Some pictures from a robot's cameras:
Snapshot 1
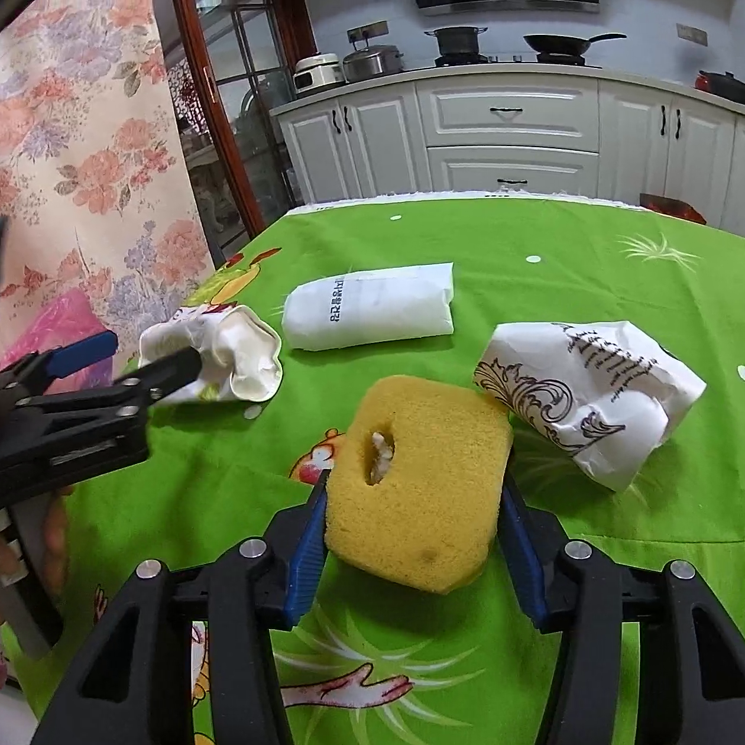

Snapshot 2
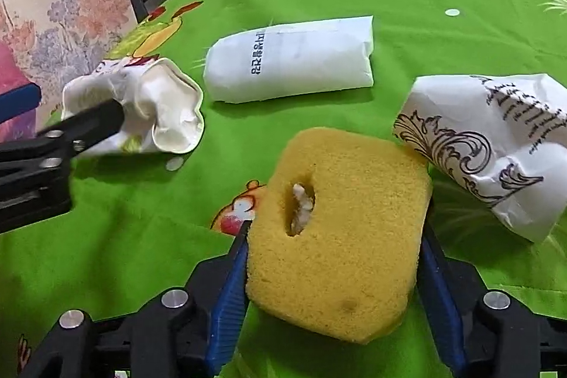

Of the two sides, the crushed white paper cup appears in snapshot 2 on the right.
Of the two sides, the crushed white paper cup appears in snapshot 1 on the right.
